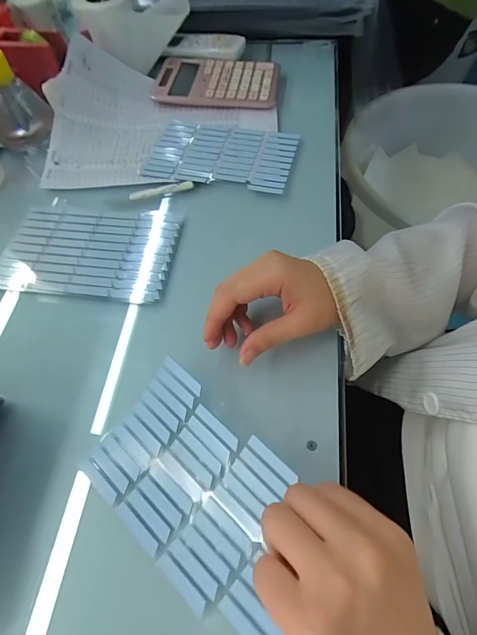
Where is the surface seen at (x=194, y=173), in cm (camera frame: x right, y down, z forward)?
(-5.3, -17.5, 41.8)

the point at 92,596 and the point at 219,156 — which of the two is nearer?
the point at 92,596

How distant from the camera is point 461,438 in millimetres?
251

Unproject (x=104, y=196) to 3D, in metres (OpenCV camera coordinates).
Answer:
(-0.161, -0.146, 0.413)

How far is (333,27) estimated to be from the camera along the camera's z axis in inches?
21.14

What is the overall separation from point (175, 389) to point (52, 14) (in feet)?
2.202

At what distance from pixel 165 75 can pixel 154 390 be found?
19.49 inches

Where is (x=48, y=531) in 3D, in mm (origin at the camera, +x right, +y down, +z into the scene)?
(-163, 184, 295)

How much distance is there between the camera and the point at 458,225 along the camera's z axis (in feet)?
1.080

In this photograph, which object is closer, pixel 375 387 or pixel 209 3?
pixel 375 387

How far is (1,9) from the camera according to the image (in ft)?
1.630

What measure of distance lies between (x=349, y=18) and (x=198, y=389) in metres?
0.611

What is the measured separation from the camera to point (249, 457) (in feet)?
0.791

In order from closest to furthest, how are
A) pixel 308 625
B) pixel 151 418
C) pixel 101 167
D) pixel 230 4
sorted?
pixel 308 625
pixel 151 418
pixel 101 167
pixel 230 4

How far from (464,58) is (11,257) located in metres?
1.852

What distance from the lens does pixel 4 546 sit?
0.278 meters

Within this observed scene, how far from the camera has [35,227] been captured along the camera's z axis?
1.297 feet

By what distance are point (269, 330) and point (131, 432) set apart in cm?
13.9

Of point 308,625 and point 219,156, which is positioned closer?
point 308,625

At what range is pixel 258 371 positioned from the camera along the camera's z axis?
1.084 ft

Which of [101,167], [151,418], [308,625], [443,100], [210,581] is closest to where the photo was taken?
[308,625]

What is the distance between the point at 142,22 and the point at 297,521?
0.618m

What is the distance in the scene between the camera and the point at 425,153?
921mm
